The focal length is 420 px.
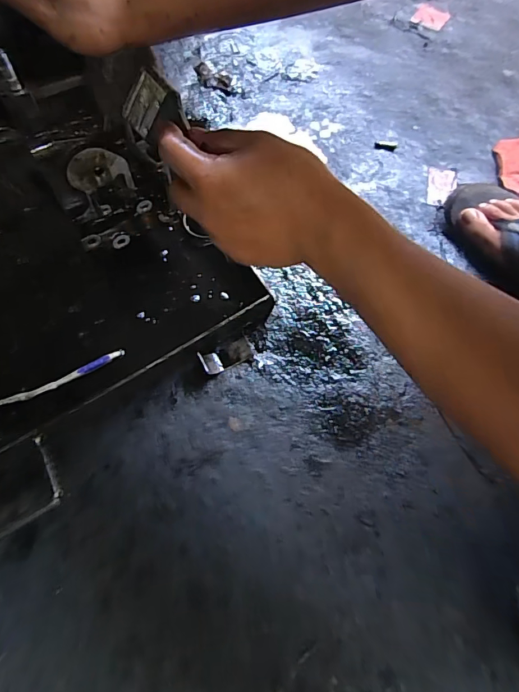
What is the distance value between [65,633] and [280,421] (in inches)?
11.18

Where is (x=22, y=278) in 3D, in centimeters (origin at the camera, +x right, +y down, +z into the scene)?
(-30.4, -8.9, 50.4)

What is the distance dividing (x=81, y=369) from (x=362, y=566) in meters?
0.36

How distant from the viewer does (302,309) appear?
0.54 metres

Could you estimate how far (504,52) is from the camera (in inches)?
28.21

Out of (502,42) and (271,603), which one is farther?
(502,42)

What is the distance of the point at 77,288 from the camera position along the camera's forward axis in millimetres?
509

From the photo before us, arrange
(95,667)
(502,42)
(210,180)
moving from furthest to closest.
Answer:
(502,42), (95,667), (210,180)

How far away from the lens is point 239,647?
0.43 meters

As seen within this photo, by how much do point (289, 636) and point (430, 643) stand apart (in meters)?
0.12

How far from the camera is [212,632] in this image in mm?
431

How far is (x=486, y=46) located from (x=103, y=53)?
2.521ft

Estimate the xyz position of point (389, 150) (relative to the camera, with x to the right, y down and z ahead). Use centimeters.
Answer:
(19.8, -30.7, 62.8)

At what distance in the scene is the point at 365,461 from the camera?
0.49 m

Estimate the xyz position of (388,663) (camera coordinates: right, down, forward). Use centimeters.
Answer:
(11.1, 27.5, 43.1)

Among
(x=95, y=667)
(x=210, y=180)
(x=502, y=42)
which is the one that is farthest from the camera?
(x=502, y=42)

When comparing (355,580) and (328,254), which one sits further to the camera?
(355,580)

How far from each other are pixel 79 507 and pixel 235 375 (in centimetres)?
21.2

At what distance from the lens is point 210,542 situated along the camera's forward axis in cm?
45.4

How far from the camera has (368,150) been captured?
0.63 meters

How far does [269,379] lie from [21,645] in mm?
343

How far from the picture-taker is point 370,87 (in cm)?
67.2

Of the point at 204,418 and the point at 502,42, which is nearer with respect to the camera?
the point at 204,418
